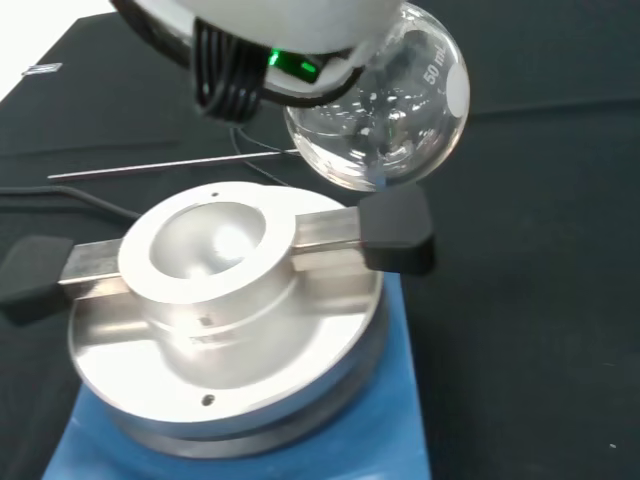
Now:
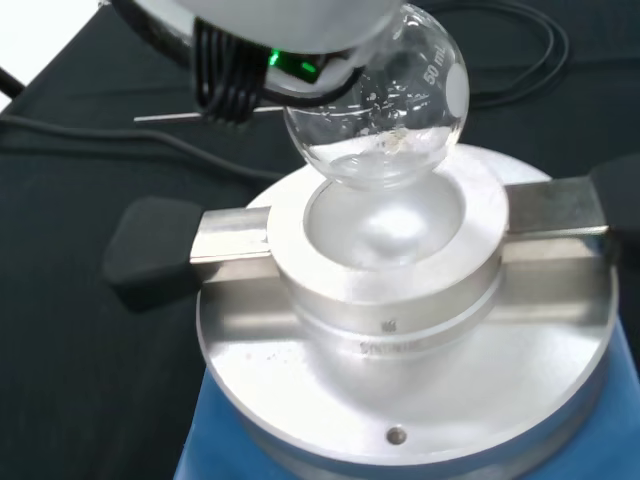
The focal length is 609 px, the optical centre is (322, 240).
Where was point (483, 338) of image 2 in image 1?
[282, 327]
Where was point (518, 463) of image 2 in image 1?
[308, 418]
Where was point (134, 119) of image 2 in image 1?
[48, 177]
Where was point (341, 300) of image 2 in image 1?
[166, 302]
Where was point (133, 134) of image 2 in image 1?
[45, 190]
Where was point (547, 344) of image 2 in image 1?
[326, 328]
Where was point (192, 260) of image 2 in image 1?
[61, 281]
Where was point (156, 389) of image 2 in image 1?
[53, 405]
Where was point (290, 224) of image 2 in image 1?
[138, 250]
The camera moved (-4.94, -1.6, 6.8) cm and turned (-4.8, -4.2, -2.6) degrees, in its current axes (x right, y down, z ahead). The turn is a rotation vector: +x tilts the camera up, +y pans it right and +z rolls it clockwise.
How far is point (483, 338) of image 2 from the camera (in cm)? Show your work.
Match in image 1: (282, 327)
Lens distortion: small
Corrected for the turn = (282, 327) rotated by (4.8, 4.2, 2.6) degrees = (324, 274)
Disparity in x = 324 − 483 = -159 px
Pixels from centre = 324 − 322 = 2 px
Depth = (focal length × move right − pixels from centre × move ahead) ÷ disparity = (609 × (-4.94) − 2 × 6.8) ÷ (-159) = (-3008.46 − 13.6) ÷ (-159) = -3022.06 ÷ (-159) = 19.0 cm
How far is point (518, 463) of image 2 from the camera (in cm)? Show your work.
Match in image 1: (308, 418)
Lens distortion: small
Corrected for the turn = (308, 418) rotated by (4.8, 4.2, 2.6) degrees = (346, 364)
Disparity in x = 346 − 518 = -172 px
Pixels from centre = 346 − 322 = 24 px
Depth = (focal length × move right − pixels from centre × move ahead) ÷ disparity = (609 × (-4.94) − 24 × 6.8) ÷ (-172) = (-3008.46 − 163.2) ÷ (-172) = -3171.66 ÷ (-172) = 18.4 cm
